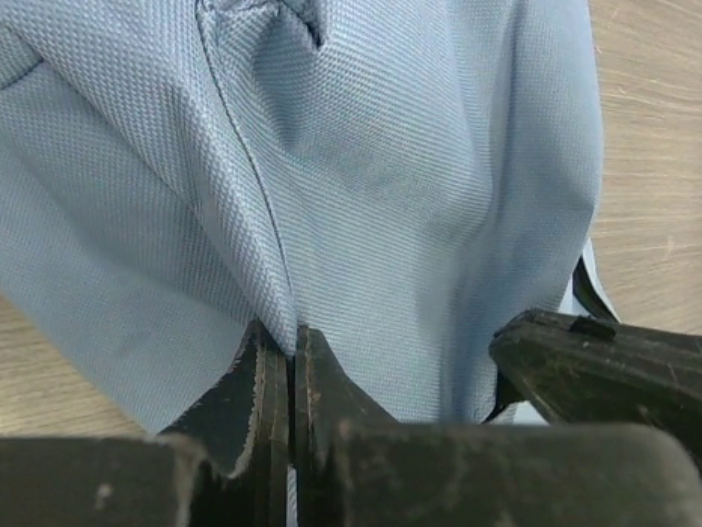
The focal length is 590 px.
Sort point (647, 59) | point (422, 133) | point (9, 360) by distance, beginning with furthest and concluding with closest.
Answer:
point (647, 59)
point (9, 360)
point (422, 133)

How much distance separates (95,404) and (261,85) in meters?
0.179

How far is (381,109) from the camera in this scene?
0.463 ft

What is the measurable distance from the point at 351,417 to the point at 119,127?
0.073 m

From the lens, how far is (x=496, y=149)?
0.185 metres

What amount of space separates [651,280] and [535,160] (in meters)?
0.464

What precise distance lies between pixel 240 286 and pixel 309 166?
3.4cm

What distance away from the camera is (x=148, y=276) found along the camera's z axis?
0.504 ft

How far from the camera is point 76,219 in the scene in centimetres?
14.6

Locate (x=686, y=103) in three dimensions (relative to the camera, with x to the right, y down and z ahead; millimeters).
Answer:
(326, -157, 601)

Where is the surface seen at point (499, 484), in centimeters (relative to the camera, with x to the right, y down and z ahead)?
(0.8, 1.2, 3.3)

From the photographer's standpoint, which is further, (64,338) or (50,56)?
(64,338)

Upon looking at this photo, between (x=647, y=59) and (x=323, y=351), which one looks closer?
(x=323, y=351)

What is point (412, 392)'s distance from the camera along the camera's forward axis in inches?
7.07

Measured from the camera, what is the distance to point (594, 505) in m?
0.033

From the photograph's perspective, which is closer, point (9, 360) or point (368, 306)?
point (368, 306)

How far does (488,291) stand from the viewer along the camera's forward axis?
0.629 ft

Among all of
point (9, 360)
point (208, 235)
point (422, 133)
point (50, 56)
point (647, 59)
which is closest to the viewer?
point (50, 56)

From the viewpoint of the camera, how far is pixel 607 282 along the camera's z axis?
52.9 centimetres

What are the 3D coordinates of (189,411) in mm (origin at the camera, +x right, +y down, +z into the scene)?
(-25, 23, 88)

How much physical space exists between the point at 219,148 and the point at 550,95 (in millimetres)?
109

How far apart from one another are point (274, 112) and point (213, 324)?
0.061 metres

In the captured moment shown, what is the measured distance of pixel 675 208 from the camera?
60.5 cm
